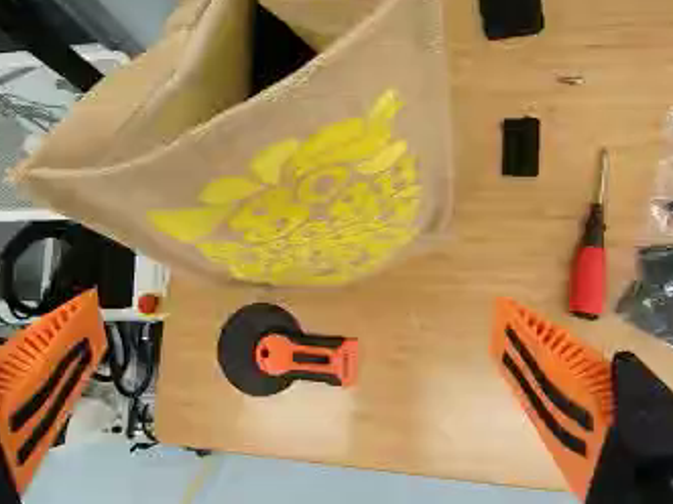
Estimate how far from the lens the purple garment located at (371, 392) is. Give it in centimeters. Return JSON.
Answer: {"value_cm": null}
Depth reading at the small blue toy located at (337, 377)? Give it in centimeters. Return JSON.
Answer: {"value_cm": null}
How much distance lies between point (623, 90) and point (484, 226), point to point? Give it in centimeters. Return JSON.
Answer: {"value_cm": 20.5}
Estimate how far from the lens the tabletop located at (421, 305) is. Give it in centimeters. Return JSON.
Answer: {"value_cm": 51.2}
